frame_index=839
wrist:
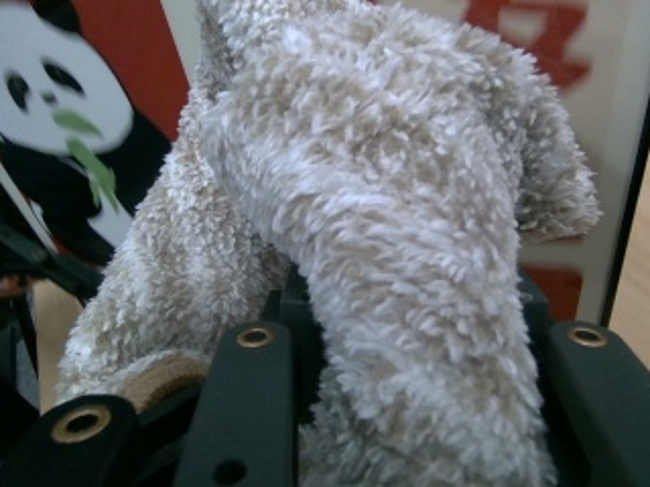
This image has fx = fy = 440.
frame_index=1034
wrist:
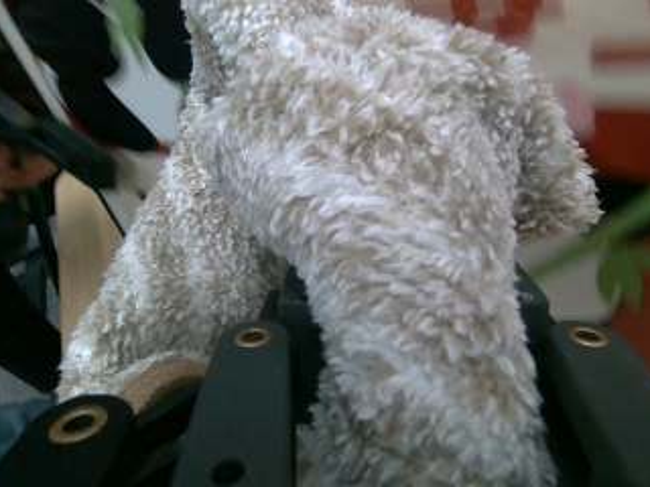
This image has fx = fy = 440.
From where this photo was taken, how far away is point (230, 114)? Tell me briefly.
Maybe 8.2 cm.
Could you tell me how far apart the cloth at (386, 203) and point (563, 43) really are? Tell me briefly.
Around 8.4 cm, point to point.
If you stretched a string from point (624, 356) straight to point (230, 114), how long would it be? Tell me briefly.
Estimated: 7.8 cm.
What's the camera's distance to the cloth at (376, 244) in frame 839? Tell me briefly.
Somewhere near 6.8 cm.
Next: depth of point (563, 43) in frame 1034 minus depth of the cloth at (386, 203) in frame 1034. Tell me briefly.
Point (563, 43) in frame 1034 sits 4.3 cm further back.
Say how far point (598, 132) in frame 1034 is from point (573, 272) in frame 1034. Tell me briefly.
Approximately 5.5 cm.
